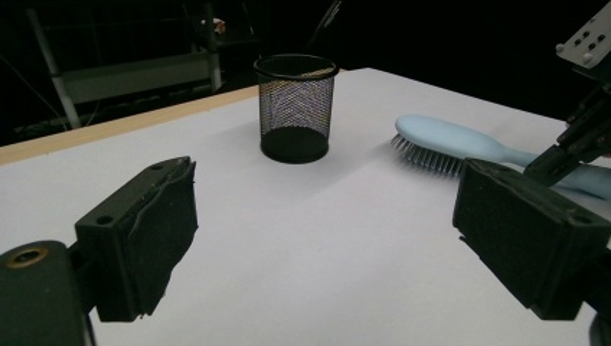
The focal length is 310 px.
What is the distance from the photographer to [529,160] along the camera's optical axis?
0.324 metres

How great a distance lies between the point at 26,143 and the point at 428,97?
0.605 metres

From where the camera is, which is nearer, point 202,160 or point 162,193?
point 162,193

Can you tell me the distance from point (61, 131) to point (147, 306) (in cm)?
195.8

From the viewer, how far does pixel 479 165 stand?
95 mm

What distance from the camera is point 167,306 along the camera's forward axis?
20.3 centimetres

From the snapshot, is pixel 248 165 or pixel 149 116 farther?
pixel 149 116

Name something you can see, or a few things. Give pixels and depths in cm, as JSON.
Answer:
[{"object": "cup", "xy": [296, 108], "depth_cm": 31.5}, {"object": "brush", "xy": [446, 144], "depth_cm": 32.8}]

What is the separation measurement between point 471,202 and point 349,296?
143mm

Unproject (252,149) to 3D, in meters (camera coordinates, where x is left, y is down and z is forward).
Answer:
(0.063, -0.029, 0.376)

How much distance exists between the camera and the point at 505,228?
8.2 cm

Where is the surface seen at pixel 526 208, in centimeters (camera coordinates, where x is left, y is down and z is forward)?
(-5.4, 0.9, 7.6)

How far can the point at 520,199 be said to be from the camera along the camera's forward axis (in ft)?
0.255

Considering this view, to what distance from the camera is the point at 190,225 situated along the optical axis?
3.63 inches

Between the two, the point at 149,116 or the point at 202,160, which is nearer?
the point at 202,160

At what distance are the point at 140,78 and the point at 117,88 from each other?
0.384 feet

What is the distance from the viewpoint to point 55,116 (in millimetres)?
1650

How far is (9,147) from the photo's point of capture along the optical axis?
1.266 ft
